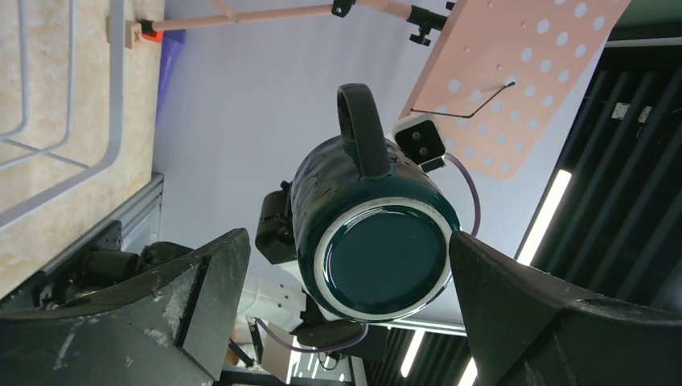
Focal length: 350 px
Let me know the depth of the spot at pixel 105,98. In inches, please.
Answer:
19.0 in
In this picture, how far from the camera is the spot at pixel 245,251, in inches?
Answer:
5.7 in
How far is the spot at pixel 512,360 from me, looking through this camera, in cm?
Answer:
9.1 cm
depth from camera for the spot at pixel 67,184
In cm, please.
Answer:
24.2 cm
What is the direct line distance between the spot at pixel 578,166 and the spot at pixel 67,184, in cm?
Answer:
238.4 cm
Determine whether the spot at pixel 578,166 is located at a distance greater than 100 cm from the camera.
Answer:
Yes
